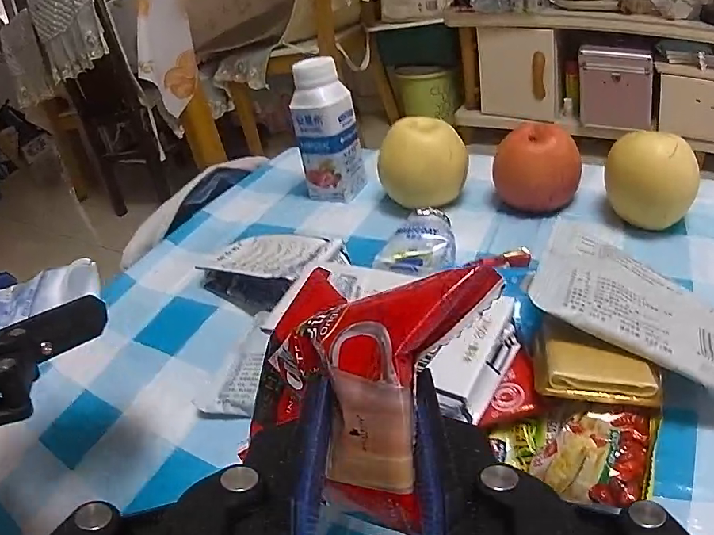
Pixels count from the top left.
Query: If the photo were rotated 90 degrees counterclockwise, would the red apple at (536, 169) appear below or above the yogurt bottle at (321, 108)?
Result: above
Query: Suppose the red apple at (536, 169) stays put and the yogurt bottle at (321, 108) is blown away from it. Would the yogurt bottle at (321, 108) drift to the right in the photo?
Result: no
